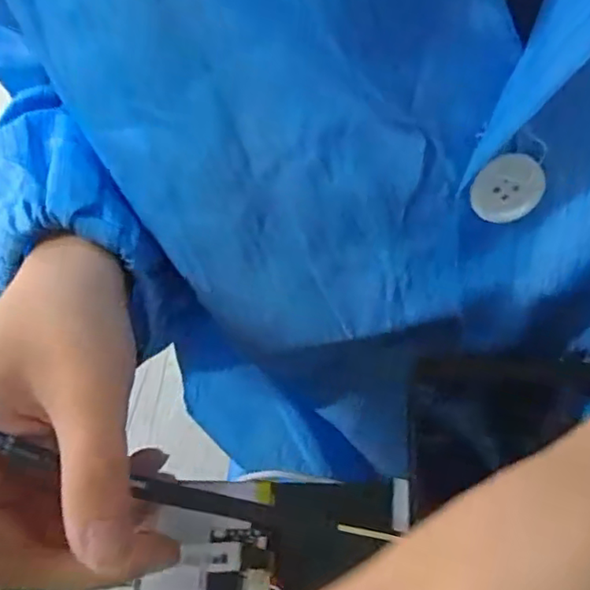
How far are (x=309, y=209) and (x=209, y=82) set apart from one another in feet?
0.149

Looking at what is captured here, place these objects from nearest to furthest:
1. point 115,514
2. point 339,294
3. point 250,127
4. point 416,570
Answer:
point 416,570 → point 115,514 → point 250,127 → point 339,294

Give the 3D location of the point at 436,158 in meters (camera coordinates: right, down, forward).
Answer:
(0.039, -0.036, 0.164)

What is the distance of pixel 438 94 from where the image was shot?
0.150 m

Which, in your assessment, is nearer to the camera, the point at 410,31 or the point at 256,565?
the point at 410,31

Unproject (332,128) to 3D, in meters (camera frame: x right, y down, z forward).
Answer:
(0.011, -0.045, 0.170)

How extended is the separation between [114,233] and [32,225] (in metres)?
0.025

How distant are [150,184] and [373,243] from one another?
0.076 meters

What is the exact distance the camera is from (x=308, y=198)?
191mm

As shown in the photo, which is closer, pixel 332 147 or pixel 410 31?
pixel 410 31

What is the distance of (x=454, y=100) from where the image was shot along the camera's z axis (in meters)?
0.149

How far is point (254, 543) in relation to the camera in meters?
0.202

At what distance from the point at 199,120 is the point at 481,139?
0.082m

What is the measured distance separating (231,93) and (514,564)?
5.59 inches

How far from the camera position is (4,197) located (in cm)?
22.2

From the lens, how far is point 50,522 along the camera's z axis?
17.1 centimetres

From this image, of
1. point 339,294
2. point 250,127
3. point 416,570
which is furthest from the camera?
point 339,294

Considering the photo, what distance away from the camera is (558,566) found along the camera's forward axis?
0.112 meters

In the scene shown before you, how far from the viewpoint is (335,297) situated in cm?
21.1

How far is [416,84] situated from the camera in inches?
5.92

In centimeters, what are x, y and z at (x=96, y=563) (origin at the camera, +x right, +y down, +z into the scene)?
(-5.2, 7.0, 15.1)

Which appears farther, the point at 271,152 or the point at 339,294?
the point at 339,294

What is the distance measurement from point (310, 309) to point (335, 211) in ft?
0.134
